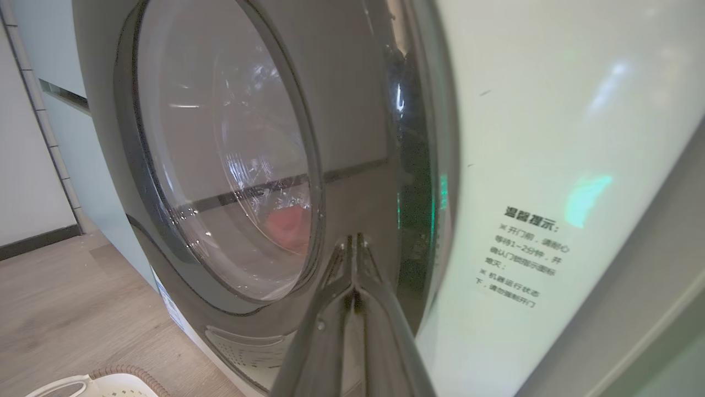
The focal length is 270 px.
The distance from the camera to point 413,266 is 0.127 meters.
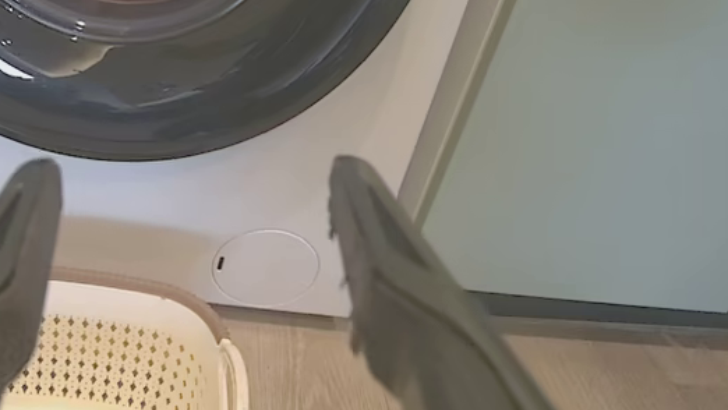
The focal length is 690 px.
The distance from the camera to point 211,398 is 0.563 meters.
